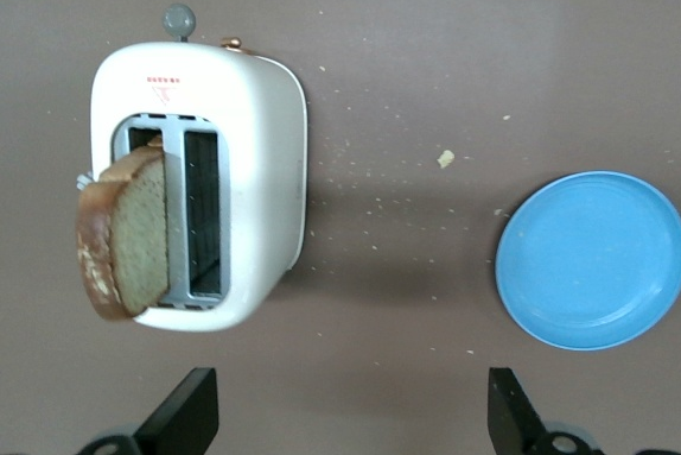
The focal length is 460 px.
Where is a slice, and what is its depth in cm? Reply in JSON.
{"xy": [122, 254], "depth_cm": 28.8}
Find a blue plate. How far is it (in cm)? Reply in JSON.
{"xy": [591, 258], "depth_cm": 49.8}
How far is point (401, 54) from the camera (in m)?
0.468
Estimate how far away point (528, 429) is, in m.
0.114
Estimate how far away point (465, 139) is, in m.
0.483
